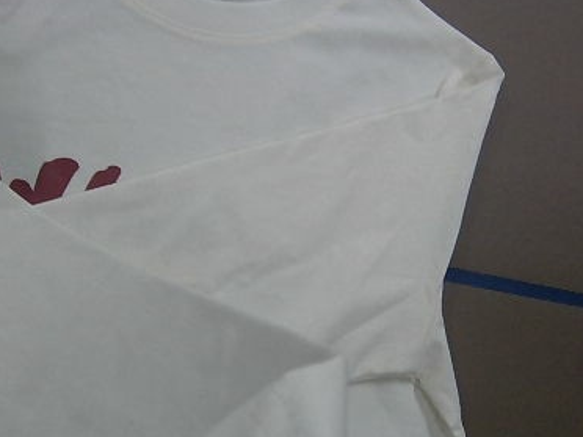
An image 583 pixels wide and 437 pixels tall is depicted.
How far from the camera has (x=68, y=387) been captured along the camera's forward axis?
349 mm

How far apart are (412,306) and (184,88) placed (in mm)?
192

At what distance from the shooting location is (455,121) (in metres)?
0.491

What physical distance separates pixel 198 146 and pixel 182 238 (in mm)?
55

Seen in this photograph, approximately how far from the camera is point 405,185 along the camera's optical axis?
470 mm

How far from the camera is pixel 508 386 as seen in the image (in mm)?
487

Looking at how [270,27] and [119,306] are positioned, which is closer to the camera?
[119,306]

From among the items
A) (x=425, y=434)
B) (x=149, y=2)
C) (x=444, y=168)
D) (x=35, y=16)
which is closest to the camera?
(x=35, y=16)

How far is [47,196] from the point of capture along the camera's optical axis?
1.257 ft

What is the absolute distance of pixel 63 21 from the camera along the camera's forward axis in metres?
0.401

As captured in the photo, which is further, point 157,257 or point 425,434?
point 425,434

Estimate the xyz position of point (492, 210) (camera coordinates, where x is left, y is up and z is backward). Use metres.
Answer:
(-0.137, 0.005, -0.501)

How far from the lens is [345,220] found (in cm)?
44.9

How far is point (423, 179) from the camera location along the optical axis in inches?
18.69

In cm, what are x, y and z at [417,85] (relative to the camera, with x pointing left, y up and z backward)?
(-8.4, 8.9, -48.7)

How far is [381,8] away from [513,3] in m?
0.114

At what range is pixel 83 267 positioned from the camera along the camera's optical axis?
1.224 ft

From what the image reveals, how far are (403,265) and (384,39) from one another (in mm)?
149

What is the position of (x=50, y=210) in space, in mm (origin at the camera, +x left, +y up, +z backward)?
(127, 4, -382)

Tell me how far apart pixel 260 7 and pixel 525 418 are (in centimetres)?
31.9

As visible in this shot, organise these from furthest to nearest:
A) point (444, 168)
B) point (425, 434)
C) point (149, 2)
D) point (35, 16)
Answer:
point (444, 168) → point (425, 434) → point (149, 2) → point (35, 16)

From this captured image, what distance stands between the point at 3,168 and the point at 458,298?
29.0 cm
